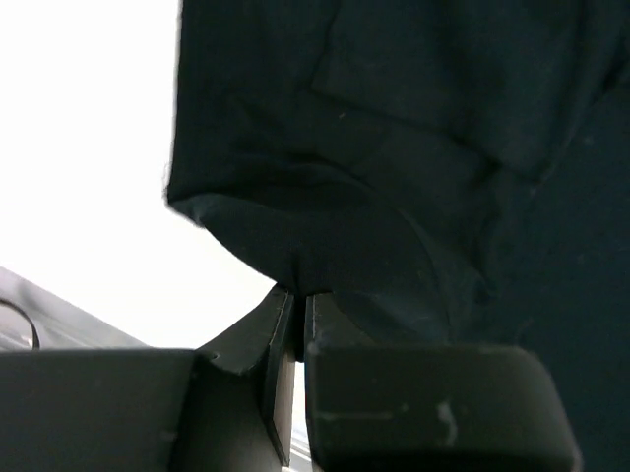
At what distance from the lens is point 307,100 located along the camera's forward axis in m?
0.241

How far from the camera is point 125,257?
0.276 m

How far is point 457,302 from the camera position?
27.4 cm

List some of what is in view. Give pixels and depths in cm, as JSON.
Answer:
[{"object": "t-shirt", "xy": [413, 147], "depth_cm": 25.0}]

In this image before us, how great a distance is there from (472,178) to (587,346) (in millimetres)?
173

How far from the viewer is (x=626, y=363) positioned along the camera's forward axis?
299 mm

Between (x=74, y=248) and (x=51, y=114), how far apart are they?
92 mm

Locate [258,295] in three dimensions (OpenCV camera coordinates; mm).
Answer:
(-42, 42, 283)

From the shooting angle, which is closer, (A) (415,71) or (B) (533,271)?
(A) (415,71)

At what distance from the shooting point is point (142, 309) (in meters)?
0.287

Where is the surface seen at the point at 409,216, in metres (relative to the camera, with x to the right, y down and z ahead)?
(0.065, -0.015, 0.263)

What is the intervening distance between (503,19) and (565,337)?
0.779 ft

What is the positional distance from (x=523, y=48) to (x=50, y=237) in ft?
1.096

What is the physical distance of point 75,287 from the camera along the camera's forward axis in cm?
28.4

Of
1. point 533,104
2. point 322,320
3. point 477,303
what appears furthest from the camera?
point 477,303

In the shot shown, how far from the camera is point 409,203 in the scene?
26.1 cm

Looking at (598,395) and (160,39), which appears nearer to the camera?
(160,39)

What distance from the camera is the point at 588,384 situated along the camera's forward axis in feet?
1.006
